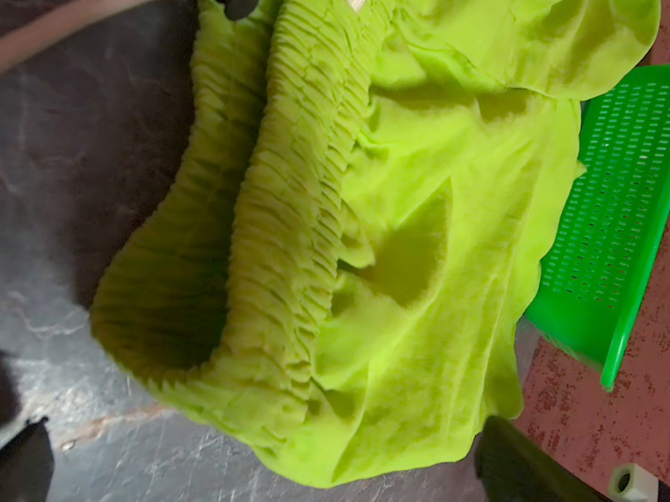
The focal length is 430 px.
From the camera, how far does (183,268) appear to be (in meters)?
0.106

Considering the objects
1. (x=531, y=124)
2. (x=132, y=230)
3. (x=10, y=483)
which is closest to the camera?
(x=10, y=483)

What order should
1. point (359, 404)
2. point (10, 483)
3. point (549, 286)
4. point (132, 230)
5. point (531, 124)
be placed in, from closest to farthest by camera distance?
1. point (10, 483)
2. point (132, 230)
3. point (359, 404)
4. point (531, 124)
5. point (549, 286)

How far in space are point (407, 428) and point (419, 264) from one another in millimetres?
81

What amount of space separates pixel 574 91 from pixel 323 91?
27.9cm

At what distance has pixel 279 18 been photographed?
10.7cm

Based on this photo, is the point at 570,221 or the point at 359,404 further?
the point at 570,221

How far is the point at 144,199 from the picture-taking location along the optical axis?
0.348ft

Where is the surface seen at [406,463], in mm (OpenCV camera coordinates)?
(32, 95, 231)

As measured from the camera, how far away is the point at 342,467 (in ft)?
0.623

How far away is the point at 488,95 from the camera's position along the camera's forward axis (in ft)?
0.787

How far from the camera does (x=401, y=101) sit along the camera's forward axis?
16.6cm

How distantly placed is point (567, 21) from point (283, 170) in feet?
0.974

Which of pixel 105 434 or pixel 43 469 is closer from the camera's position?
pixel 43 469

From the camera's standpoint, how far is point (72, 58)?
0.081 m

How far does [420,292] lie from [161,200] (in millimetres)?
118

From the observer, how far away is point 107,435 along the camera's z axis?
11.9 centimetres

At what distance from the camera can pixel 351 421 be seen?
157 millimetres

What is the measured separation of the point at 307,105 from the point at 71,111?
0.188 feet

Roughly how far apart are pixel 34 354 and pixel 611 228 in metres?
0.554

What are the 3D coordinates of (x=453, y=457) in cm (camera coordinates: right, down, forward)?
(6.4, 10.7, 27.4)

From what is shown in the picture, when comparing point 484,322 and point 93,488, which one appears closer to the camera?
point 93,488

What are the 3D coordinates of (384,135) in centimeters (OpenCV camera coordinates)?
(1.8, -4.1, 16.1)
